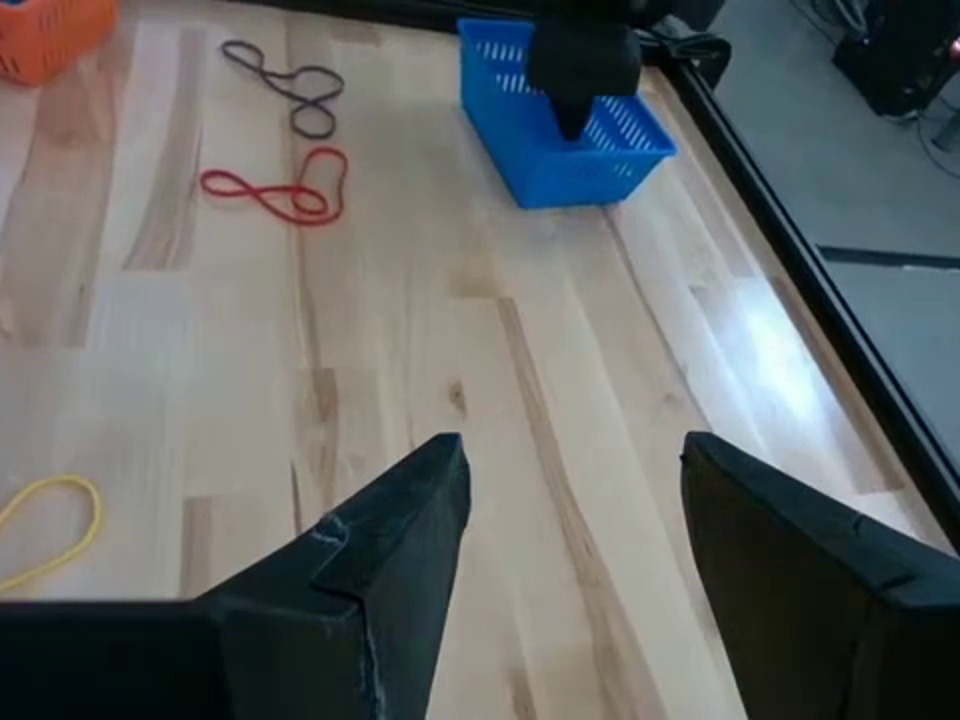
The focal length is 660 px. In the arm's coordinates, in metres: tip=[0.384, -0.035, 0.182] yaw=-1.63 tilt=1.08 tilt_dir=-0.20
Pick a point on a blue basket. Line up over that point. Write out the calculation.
Blue basket: at (589, 171)
Going straight down, the gripper lands at: (423, 709)
Gap right in the picture ≈ 0.068 m
Gap up in the picture ≈ 0.310 m
Picture right, in the arm's axes = (cos(yaw), sin(yaw)) = (cos(-1.63), sin(-1.63)) = (-0.059, -0.998)
Picture up, in the arm's axes = (-sin(yaw), cos(yaw)) = (0.998, -0.059)
Move = gap right × picture right + gap up × picture up = 0.068 × (-0.059, -0.998) + 0.310 × (0.998, -0.059) = (0.305, -0.086) m
New position = tip + move = (0.384, -0.035) + (0.305, -0.086) = (0.689, -0.121) m
Length of the move = √(0.305² + (-0.086)²) = 0.317 m
Lined up to begin with (within 0.02 m)? 0.317 ≥ 0.02, so no
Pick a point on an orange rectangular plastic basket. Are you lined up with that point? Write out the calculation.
Orange rectangular plastic basket: at (15, 39)
Going straight down, the gripper lands at: (423, 709)
Gap right in the picture ≈ -0.266 m
Gap up in the picture ≈ 0.303 m
Picture right, in the arm's axes = (cos(yaw), sin(yaw)) = (cos(-1.63), sin(-1.63)) = (-0.059, -0.998)
Picture up, in the arm's axes = (-sin(yaw), cos(yaw)) = (0.998, -0.059)
Move = gap right × picture right + gap up × picture up = -0.266 × (-0.059, -0.998) + 0.303 × (0.998, -0.059) = (0.318, 0.248) m
New position = tip + move = (0.384, -0.035) + (0.318, 0.248) = (0.702, 0.213) m
Length of the move = √(0.318² + 0.248²) = 0.403 m
Lined up (within 0.02 m)? 0.403 ≥ 0.02, so no
